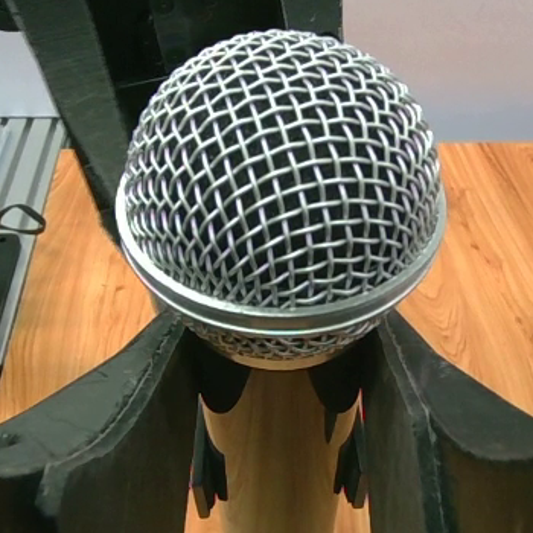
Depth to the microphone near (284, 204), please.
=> 3.4 inches.
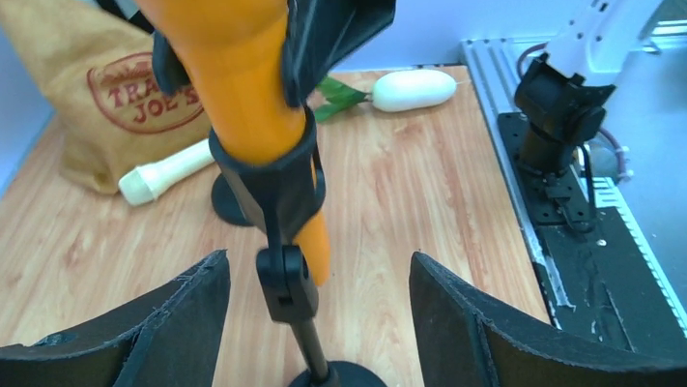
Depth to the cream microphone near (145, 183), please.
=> 21.1 inches.
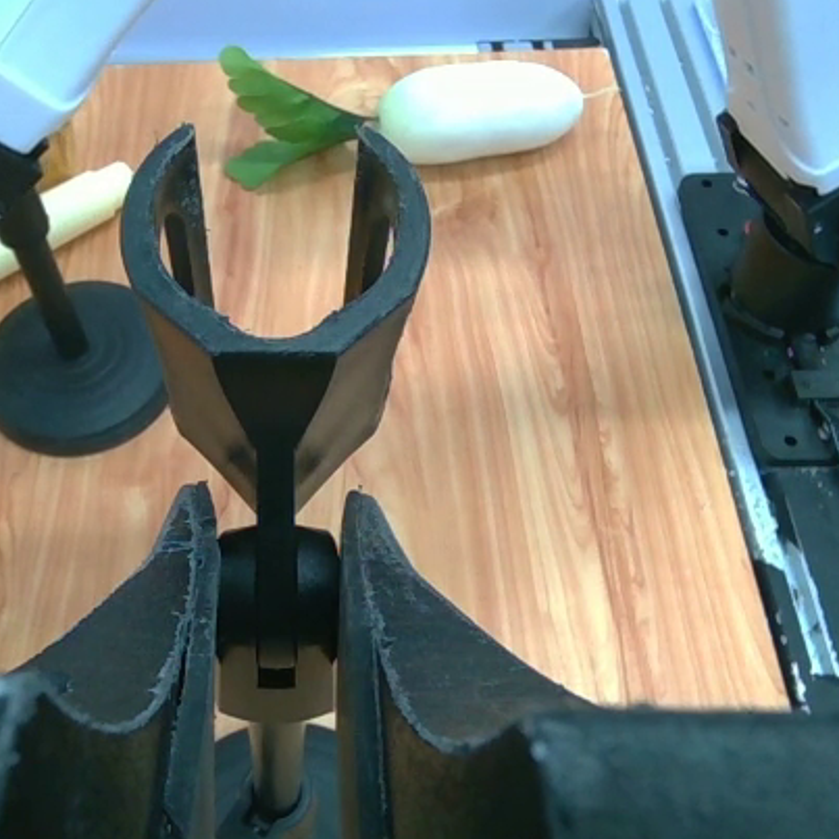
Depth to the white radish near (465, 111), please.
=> 21.3 inches.
